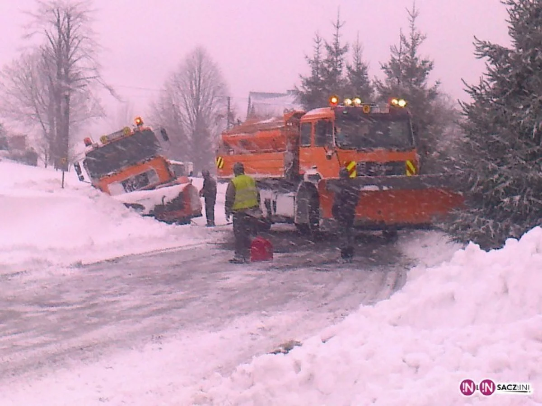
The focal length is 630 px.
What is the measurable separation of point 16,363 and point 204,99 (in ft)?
179

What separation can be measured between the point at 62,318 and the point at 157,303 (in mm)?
1213

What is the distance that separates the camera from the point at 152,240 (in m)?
13.7

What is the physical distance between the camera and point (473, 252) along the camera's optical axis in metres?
5.93

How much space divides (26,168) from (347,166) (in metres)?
23.9

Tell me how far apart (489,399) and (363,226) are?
28.5ft

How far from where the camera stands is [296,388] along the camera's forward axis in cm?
436

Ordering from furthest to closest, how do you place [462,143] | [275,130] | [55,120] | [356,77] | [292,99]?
[292,99], [55,120], [356,77], [275,130], [462,143]

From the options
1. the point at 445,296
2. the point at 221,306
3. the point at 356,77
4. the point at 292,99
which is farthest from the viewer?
the point at 292,99

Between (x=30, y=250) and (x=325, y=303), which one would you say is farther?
(x=30, y=250)

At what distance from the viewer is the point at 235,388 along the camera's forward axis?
15.2 feet

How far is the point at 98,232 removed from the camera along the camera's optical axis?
13828 mm

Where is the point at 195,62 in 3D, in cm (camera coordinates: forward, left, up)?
(6006, 724, 1343)

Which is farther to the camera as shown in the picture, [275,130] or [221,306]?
[275,130]

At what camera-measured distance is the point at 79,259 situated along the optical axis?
1135 centimetres

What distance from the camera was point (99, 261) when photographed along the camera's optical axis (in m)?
11.4

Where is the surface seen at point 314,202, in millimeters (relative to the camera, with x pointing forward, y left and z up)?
(12695, -873, 5)

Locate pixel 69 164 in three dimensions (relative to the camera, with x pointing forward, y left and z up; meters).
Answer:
(42.66, 13.68, 2.59)

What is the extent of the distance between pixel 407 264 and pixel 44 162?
51.7 meters

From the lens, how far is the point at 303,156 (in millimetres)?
13586

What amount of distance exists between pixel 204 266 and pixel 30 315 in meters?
3.77

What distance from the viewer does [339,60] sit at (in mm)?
30469

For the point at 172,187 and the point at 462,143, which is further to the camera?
the point at 172,187
